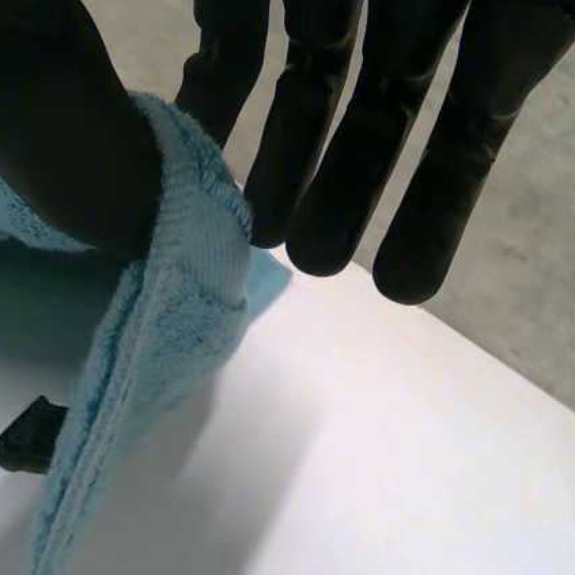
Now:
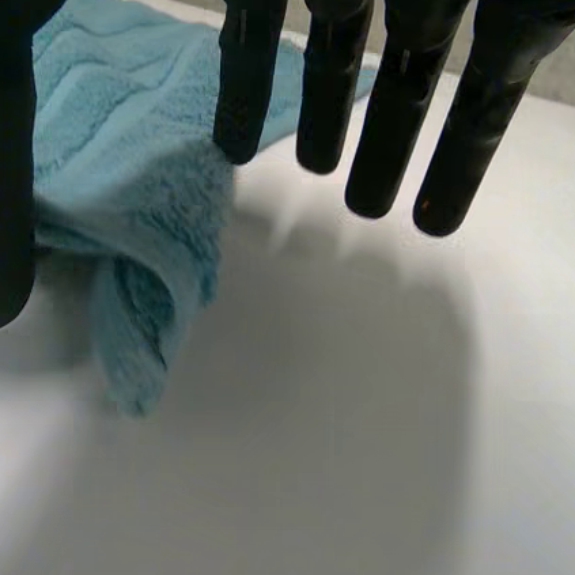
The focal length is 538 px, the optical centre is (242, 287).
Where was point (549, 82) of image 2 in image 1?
[548, 375]
